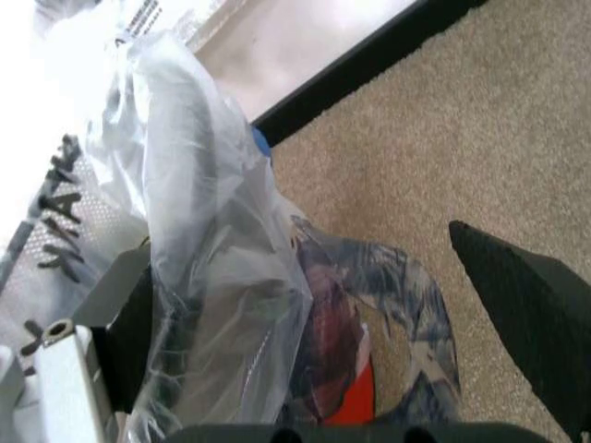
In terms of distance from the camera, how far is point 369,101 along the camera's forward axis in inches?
17.20

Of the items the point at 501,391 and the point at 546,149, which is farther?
the point at 546,149

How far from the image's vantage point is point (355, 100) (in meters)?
0.46

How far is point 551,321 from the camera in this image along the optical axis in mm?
76

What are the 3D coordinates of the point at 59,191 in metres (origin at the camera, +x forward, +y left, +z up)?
(0.218, 0.172, 0.017)

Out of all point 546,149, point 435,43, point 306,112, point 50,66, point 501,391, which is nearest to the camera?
point 501,391

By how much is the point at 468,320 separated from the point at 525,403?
2.44 inches

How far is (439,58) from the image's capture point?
15.49 inches

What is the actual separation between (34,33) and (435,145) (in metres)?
0.46

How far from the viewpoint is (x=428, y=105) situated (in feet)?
1.25

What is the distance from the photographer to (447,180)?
336 mm

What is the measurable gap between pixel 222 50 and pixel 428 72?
28.3 centimetres

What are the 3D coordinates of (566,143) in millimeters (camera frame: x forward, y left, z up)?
(280, -260, 56)

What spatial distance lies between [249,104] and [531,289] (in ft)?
1.46

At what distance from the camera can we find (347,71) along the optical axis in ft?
1.44

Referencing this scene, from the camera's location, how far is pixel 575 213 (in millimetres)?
258

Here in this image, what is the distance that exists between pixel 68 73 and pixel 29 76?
15.8cm

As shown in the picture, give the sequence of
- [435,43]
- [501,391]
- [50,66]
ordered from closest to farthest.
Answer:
[501,391], [50,66], [435,43]

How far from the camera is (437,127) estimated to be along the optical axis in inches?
14.35

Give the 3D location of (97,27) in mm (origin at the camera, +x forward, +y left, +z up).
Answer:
(325, 214, 161)

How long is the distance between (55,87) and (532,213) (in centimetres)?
52.6

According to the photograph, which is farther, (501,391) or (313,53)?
(313,53)

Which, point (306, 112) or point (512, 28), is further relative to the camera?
point (306, 112)
